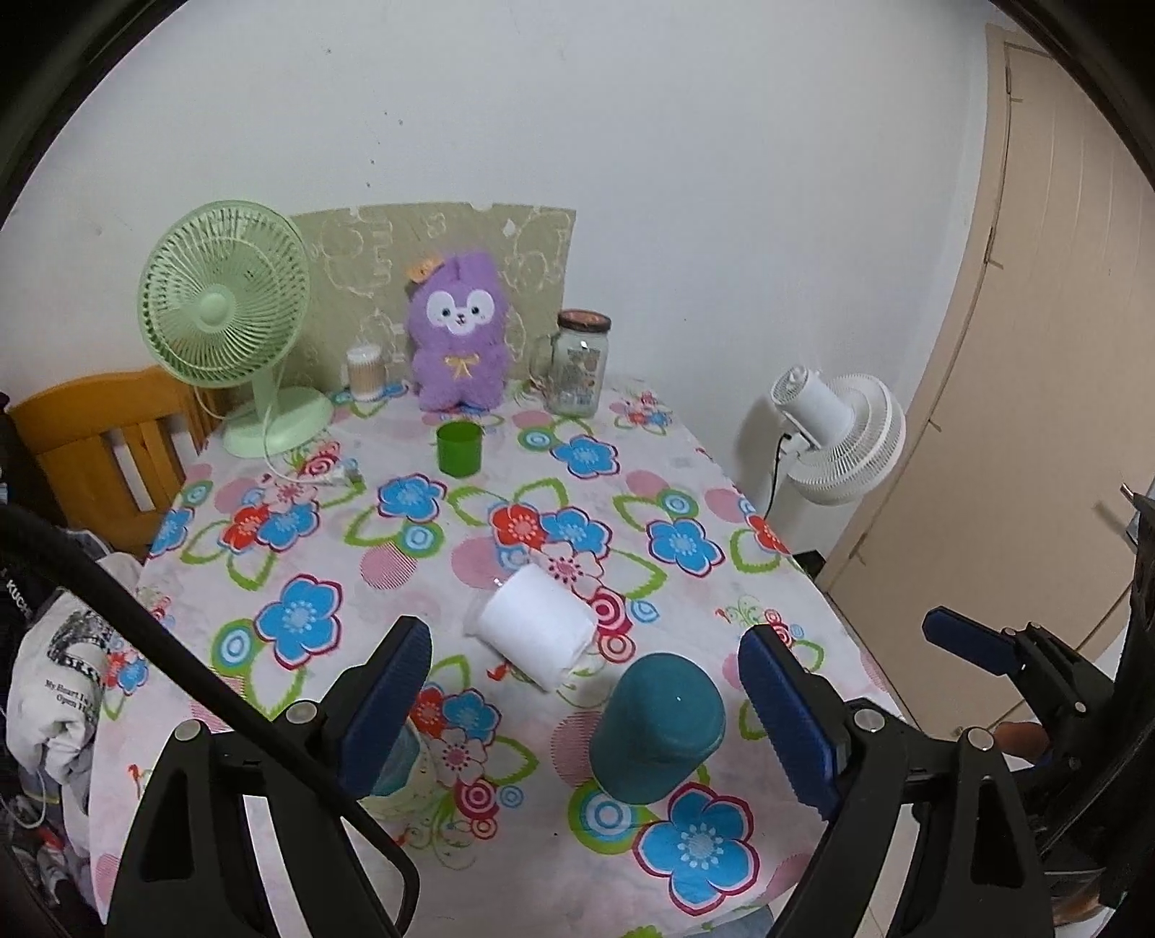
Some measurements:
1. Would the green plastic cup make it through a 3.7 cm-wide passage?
No.
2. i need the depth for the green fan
30.5 cm.
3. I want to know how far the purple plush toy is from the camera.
53.9 cm.
